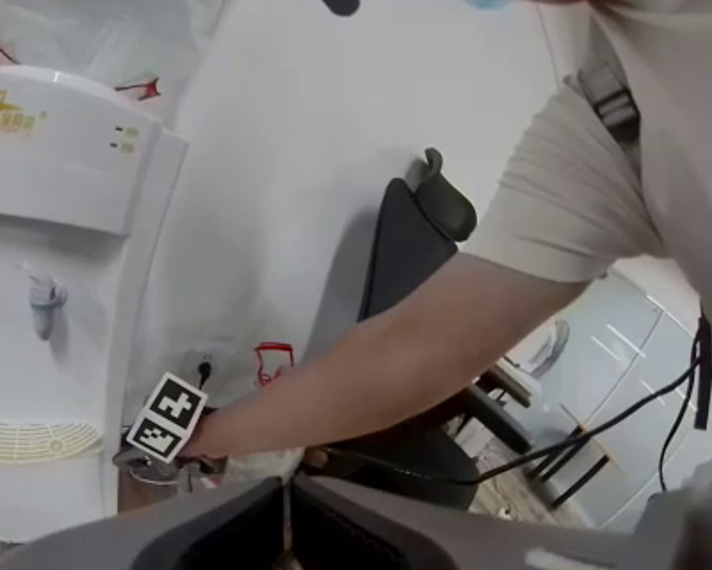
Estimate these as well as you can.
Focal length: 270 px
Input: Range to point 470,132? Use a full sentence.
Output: The distance from the camera to point 470,132 is 894 millimeters.
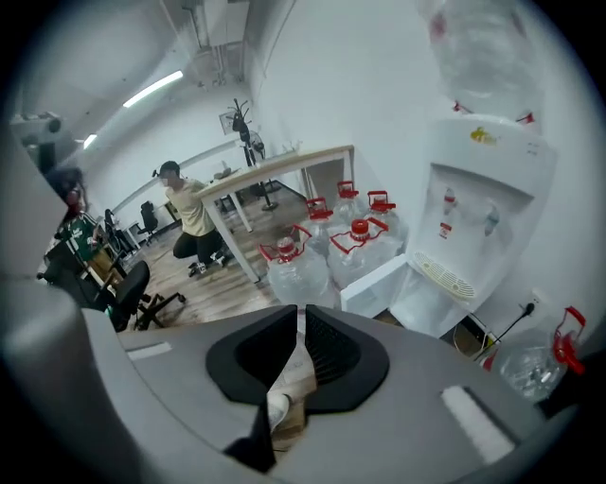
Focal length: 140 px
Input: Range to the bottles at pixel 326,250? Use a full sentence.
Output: The distance from the camera to the bottles at pixel 326,250 is 637 millimeters.
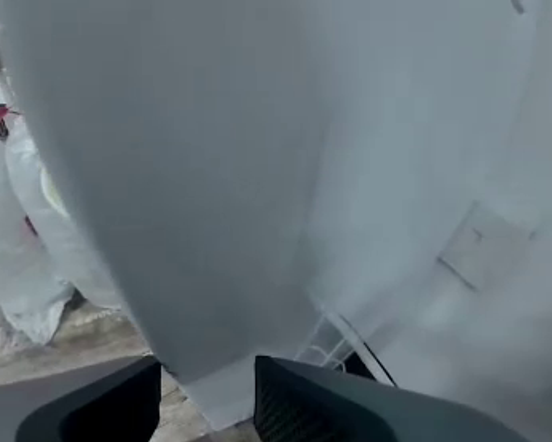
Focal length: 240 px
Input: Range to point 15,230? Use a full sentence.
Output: The distance from the camera to point 15,230 is 305 millimeters.
